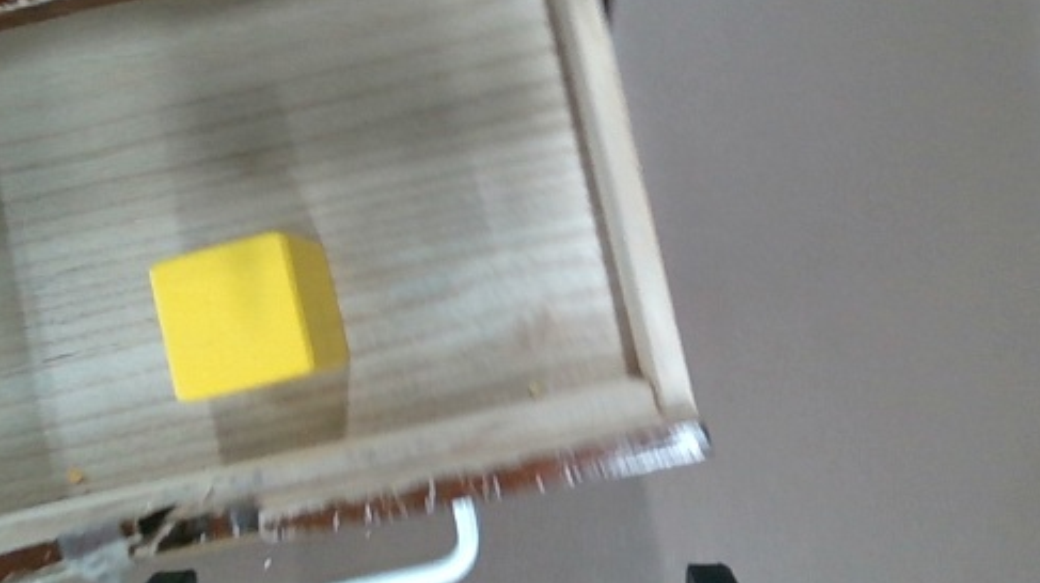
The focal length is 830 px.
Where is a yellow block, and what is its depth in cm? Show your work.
Position in the image: (248, 310)
Opposite edges: (163, 332), (334, 294)
Size in pixels = √((334 − 163)² + (332 − 294)²) = 175 px
Physical size ≈ 6.1 cm
Depth = focal length × physical size / size in pixels = 830 × 6.1 / 175 = 28.9 cm
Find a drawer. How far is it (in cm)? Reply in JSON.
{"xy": [404, 101], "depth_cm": 32.1}
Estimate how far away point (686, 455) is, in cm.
25.0
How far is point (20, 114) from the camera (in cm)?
33.3
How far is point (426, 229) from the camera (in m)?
0.318
